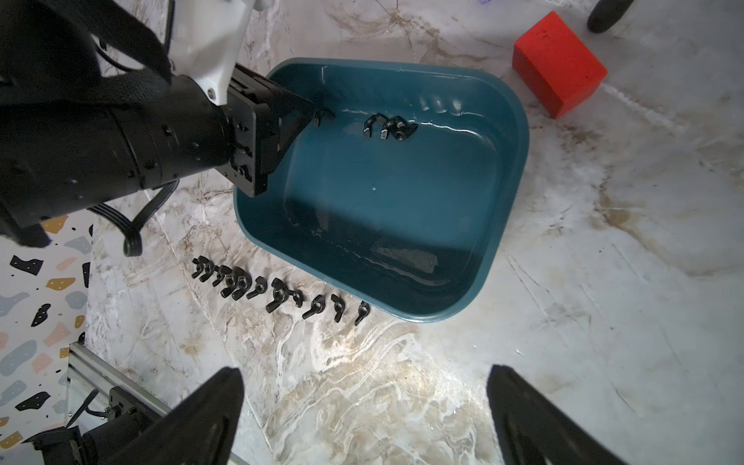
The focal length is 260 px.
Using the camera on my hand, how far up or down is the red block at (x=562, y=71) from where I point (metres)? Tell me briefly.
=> It's 0.099 meters up.
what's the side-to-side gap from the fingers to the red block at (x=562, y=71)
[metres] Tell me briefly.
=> Best guess: 0.133 meters to the right.
